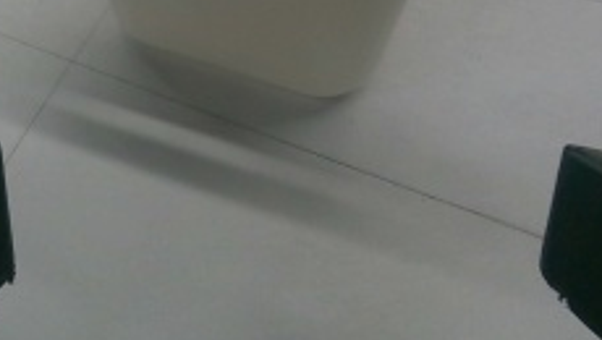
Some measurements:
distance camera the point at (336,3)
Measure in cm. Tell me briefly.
The point at (336,3) lies at roughly 13.2 centimeters from the camera.

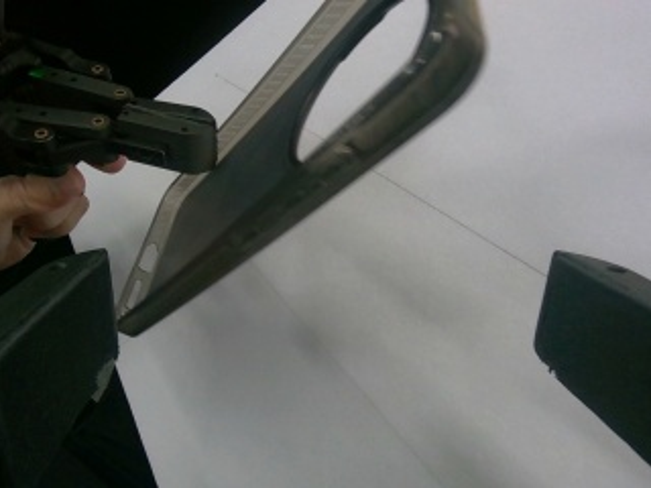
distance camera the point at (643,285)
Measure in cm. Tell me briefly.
The point at (643,285) lies at roughly 8.2 centimeters from the camera.

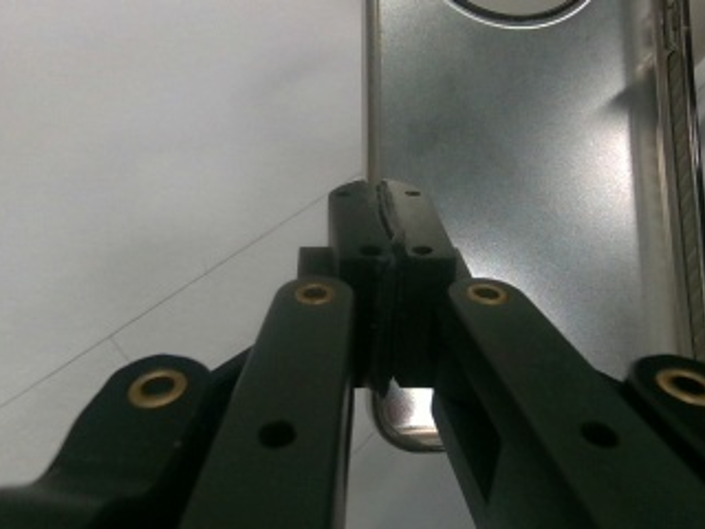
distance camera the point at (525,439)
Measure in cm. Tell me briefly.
The point at (525,439) lies at roughly 5.3 centimeters from the camera.

